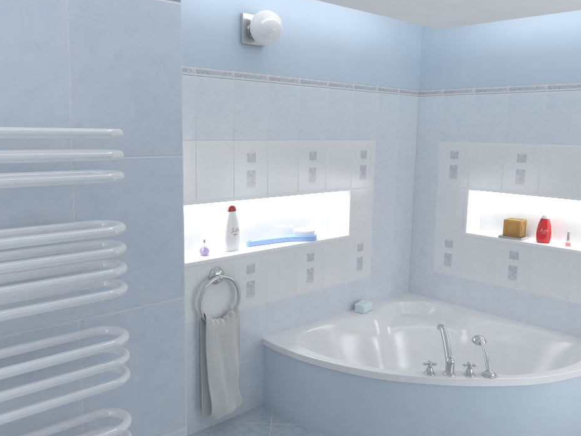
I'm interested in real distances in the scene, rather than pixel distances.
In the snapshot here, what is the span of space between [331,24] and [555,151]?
1.64 m

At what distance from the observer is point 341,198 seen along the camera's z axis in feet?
12.9

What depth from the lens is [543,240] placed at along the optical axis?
374 cm

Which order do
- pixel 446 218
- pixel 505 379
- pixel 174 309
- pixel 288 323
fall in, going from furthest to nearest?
pixel 446 218, pixel 288 323, pixel 505 379, pixel 174 309

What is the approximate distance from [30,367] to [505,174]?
350cm

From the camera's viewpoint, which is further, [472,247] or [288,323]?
[472,247]

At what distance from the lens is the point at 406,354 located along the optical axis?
3931 mm

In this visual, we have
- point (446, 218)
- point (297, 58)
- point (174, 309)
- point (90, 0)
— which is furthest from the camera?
point (446, 218)

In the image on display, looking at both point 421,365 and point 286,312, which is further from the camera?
point 421,365

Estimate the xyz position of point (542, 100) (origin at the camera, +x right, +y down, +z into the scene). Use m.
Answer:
(1.63, -0.76, 3.60)

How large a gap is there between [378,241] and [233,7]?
199 centimetres

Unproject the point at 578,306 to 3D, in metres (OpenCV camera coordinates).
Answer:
(1.84, 0.57, 3.56)

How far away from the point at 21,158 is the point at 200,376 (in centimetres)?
249

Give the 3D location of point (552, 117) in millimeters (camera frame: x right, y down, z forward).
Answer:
(1676, -641, 3564)

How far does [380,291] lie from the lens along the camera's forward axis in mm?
4256

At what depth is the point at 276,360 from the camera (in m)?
3.40

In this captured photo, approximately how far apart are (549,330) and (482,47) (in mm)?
1976

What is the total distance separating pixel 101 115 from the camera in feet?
3.70

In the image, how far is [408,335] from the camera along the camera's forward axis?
396 centimetres

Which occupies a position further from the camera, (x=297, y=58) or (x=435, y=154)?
(x=435, y=154)

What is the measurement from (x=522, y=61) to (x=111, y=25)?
3240 millimetres

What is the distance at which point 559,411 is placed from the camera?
3076 millimetres

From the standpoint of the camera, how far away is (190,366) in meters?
3.12
